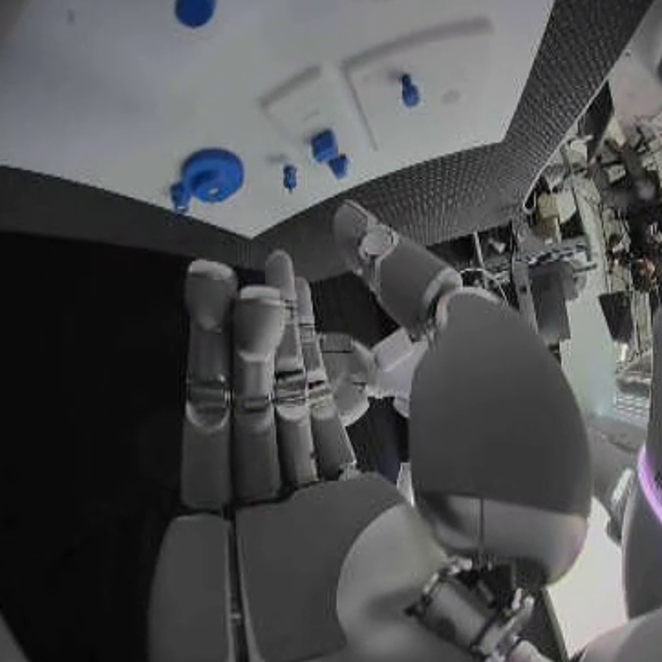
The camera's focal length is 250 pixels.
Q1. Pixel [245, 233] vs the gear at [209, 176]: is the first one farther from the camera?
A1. Yes.

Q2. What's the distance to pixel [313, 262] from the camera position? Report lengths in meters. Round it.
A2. 0.61 meters.

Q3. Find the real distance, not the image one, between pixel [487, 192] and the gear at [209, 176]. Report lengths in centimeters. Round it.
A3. 44 centimeters.

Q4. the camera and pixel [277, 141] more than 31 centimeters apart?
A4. No.

